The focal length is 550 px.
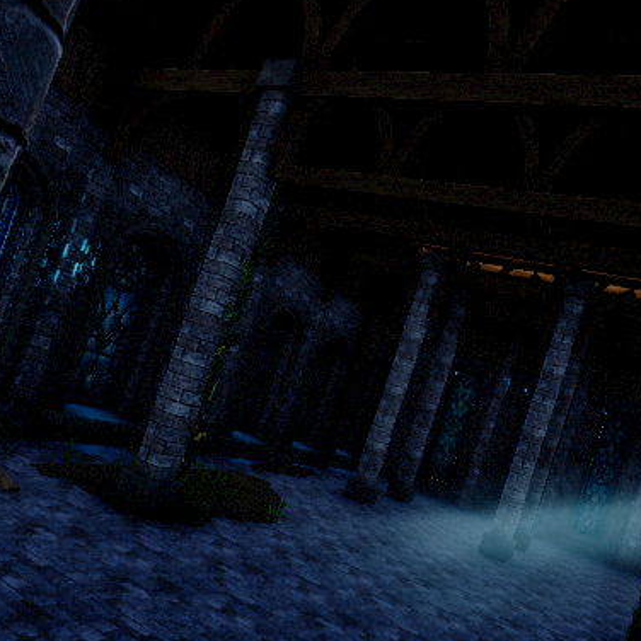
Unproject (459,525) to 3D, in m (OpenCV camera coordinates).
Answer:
(4.29, 6.34, 15.76)

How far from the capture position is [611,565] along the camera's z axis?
17.4 m

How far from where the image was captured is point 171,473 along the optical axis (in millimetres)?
8248

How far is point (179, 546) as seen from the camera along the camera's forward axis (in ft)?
23.0

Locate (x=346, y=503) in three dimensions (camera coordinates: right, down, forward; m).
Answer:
(0.71, 4.82, 13.74)

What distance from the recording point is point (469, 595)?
853 cm

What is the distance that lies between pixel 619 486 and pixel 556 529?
2767 mm

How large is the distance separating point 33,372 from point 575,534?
17871mm

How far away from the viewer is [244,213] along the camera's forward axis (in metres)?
8.61

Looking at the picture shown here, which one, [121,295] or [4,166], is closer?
[4,166]

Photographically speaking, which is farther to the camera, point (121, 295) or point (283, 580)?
point (121, 295)

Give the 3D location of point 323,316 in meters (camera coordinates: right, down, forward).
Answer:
(0.16, -0.04, 17.83)

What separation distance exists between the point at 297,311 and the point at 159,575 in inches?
426

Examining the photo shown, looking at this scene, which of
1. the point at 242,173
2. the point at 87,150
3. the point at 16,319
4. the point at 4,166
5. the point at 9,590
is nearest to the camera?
the point at 4,166

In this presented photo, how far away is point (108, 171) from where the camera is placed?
10965 mm

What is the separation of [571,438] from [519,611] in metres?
12.4

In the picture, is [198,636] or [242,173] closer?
[198,636]

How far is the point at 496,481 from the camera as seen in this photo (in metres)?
20.5

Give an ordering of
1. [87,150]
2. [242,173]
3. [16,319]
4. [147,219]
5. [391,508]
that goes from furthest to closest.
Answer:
[391,508], [147,219], [87,150], [16,319], [242,173]

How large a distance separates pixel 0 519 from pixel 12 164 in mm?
6548

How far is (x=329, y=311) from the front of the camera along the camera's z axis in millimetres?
18104

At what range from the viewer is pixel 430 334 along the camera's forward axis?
23364 mm

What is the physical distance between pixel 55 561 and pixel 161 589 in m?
1.07
